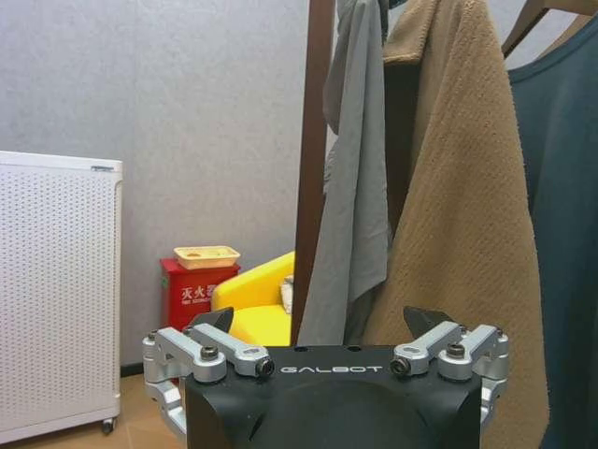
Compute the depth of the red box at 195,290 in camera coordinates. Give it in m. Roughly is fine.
Maybe 1.72 m.

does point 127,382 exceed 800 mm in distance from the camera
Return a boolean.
true

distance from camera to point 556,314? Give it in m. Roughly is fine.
About 0.46 m from the camera.

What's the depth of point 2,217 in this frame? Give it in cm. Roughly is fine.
Maybe 116 cm.

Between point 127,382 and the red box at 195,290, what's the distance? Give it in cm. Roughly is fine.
Around 55 cm, point to point.

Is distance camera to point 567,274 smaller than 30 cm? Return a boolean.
false

